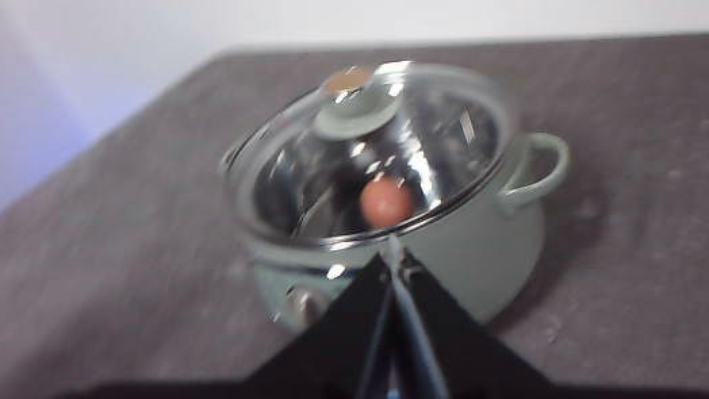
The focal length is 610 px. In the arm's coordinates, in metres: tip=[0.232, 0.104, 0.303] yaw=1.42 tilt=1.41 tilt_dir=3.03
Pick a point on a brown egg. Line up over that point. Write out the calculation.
Brown egg: at (386, 202)
Spot straight below the gripper: below the picture
Offset right in the picture ≈ -0.050 m
Offset up in the picture ≈ 0.304 m
Picture right, in the arm's axes = (cos(yaw), sin(yaw)) = (cos(1.42), sin(1.42)) = (0.150, 0.989)
Picture up, in the arm's axes = (-sin(yaw), cos(yaw)) = (-0.989, 0.150)
Move = offset right × picture right + offset up × picture up = -0.050 × (0.150, 0.989) + 0.304 × (-0.989, 0.150) = (-0.308, -0.004) m
Target = tip + move = (0.232, 0.104) + (-0.308, -0.004) = (-0.076, 0.100) m
Length of the move = √((-0.308)² + (-0.004)²) = 0.308 m
Lined up before the move (within 0.02 m)? 0.308 ≥ 0.02, so no
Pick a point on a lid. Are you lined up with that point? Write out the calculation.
Lid: at (371, 150)
Spot straight below the gripper: below the picture
Offset right in the picture ≈ -0.064 m
Offset up in the picture ≈ 0.381 m
Picture right, in the arm's axes = (cos(yaw), sin(yaw)) = (cos(1.42), sin(1.42)) = (0.150, 0.989)
Picture up, in the arm's axes = (-sin(yaw), cos(yaw)) = (-0.989, 0.150)
Move = offset right × picture right + offset up × picture up = -0.064 × (0.150, 0.989) + 0.381 × (-0.989, 0.150) = (-0.386, -0.006) m
Target = tip + move = (0.232, 0.104) + (-0.386, -0.006) = (-0.154, 0.098) m
Length of the move = √((-0.386)² + (-0.006)²) = 0.386 m
Lined up (within 0.02 m)? 0.386 ≥ 0.02, so no
